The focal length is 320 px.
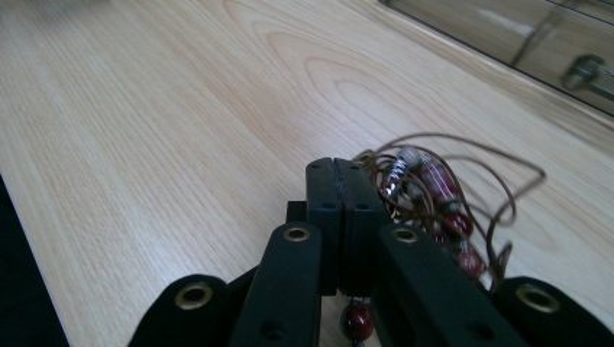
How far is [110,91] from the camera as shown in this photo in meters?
0.154

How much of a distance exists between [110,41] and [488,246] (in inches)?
8.28

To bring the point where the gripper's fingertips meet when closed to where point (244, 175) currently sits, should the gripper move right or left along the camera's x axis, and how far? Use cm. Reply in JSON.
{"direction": "left", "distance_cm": 3.3}

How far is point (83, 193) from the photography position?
12.5 centimetres

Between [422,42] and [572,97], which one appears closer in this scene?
[572,97]

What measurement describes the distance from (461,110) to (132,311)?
0.143 m

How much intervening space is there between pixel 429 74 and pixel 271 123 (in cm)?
7.5

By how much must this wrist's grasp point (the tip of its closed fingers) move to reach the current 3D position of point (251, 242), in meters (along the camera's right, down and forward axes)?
(-0.028, 0.017, -0.003)

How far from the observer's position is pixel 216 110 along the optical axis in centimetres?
14.3

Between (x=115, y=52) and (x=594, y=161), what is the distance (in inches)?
8.93

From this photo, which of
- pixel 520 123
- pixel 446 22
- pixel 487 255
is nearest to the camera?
pixel 487 255

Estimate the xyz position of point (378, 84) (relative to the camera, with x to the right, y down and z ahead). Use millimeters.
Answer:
(33, -40, 142)

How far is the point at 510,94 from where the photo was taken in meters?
0.133

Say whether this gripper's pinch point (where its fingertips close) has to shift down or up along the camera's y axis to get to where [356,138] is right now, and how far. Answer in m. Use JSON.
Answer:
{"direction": "up", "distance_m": 0.021}

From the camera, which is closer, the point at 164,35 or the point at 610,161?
the point at 610,161

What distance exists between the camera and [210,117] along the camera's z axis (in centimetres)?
14.1

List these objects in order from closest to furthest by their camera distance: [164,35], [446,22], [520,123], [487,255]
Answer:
[487,255] < [520,123] < [446,22] < [164,35]

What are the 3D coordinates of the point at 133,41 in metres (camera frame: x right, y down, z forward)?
(-0.097, -0.074, 0.175)

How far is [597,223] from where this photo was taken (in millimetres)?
103

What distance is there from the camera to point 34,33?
0.186 meters

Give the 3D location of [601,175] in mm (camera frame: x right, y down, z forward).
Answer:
(105, 1, 112)

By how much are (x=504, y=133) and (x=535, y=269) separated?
0.053 meters

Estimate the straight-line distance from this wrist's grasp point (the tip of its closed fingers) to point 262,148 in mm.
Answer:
36

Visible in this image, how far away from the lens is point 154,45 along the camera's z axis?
17.2cm

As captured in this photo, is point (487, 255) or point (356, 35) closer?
point (487, 255)

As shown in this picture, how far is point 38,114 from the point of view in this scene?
5.92 inches

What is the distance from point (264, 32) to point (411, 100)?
3.46 inches
